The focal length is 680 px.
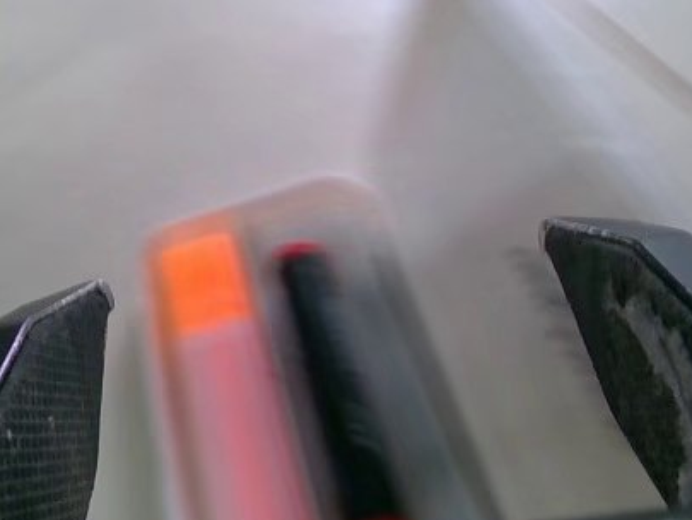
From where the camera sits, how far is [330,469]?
0.563 feet

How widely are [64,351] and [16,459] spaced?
0.059 ft

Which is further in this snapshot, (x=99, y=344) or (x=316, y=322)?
(x=316, y=322)

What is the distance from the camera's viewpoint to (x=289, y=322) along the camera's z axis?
0.636 feet

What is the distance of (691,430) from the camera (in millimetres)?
74

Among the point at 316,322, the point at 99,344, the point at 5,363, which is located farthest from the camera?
the point at 316,322

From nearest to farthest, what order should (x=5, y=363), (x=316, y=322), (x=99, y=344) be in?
(x=5, y=363), (x=99, y=344), (x=316, y=322)

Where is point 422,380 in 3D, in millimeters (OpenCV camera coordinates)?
(21, 33, 191)

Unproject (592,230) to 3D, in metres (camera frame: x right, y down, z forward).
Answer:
(0.032, -0.004, 0.093)

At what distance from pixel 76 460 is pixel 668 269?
0.235 feet

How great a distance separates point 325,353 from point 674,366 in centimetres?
11.9

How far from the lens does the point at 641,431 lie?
84mm

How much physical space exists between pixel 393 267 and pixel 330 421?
0.05m

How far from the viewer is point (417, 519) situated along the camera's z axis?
0.567 ft

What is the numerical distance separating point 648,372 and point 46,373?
0.226 feet

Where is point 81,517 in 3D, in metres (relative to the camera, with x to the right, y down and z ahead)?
(-0.032, 0.031, 0.080)

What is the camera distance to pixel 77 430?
8.2cm

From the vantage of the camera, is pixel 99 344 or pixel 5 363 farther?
pixel 99 344

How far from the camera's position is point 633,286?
82mm

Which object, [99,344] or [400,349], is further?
[400,349]

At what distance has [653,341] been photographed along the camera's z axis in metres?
0.08

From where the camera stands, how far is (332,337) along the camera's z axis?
19.0 cm
